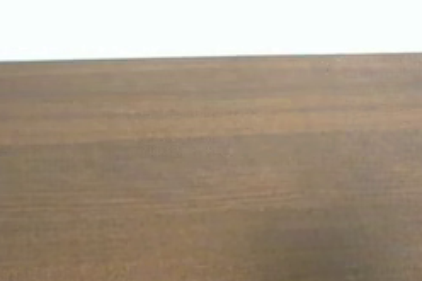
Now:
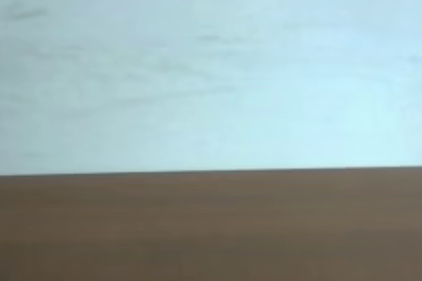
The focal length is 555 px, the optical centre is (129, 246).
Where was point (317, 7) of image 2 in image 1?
out of view
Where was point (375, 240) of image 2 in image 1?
[309, 142]
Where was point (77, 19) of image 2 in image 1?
out of view
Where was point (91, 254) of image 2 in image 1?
[58, 158]
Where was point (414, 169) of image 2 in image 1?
[366, 50]
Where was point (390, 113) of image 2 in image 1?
out of view
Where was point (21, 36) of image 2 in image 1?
out of view
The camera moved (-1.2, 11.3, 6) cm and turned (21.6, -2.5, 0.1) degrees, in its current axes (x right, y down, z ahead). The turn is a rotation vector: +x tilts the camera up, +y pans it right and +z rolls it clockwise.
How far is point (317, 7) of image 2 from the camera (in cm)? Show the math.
In image 1: out of view, so can't triangulate
Depth ≈ 56.4 cm
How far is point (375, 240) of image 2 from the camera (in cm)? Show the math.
In image 1: (309, 142)
Lens distortion: small
Corrected for the turn = (309, 142) rotated by (-21.6, 2.5, -0.1) degrees = (337, 353)
Shift in y = 353 - 240 = 113 px
Pixels from centre = 353 - 246 = 107 px
Depth = (focal length × move down - pixels from centre × move ahead) / shift = (555 × 11.3 - 107 × 6) / 113 = (6271.5 - 642) / 113 = 5629.5 / 113 = 49.8 cm
